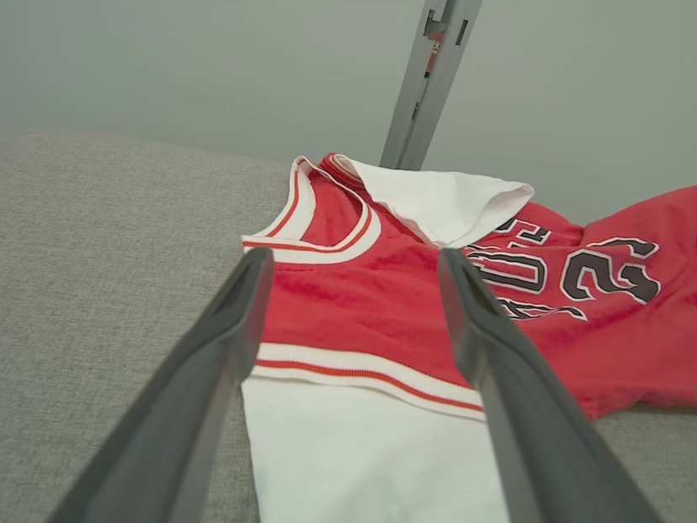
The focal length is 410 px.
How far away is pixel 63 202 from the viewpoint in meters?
0.261

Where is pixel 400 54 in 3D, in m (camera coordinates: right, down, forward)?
(0.078, -0.308, 0.592)

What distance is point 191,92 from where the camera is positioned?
0.595m

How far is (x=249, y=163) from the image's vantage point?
0.365 meters

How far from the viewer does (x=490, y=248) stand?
1.025 ft

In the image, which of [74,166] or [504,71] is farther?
[504,71]

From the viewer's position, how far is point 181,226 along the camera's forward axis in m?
0.265

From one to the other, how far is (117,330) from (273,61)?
0.503m

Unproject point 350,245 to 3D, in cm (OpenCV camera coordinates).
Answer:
(0.2, -1.1, 26.8)

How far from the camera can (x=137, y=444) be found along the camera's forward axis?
0.195 feet

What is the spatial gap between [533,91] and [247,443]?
2.242 ft

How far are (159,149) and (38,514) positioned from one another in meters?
0.291

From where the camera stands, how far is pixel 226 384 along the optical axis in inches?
2.98

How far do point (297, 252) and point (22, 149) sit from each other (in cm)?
25.6

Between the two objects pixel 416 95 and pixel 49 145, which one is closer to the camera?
pixel 49 145

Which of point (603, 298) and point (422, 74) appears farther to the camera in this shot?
point (422, 74)

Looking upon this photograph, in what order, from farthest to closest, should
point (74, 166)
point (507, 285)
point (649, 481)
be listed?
1. point (74, 166)
2. point (507, 285)
3. point (649, 481)

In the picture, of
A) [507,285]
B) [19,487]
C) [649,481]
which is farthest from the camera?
[507,285]

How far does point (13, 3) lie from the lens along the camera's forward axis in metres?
0.496

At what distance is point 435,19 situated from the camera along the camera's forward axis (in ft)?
1.865

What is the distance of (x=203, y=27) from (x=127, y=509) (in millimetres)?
628

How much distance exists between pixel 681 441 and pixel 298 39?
0.594 m

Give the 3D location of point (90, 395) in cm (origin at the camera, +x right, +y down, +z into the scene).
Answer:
(-10.8, 5.6, 17.0)
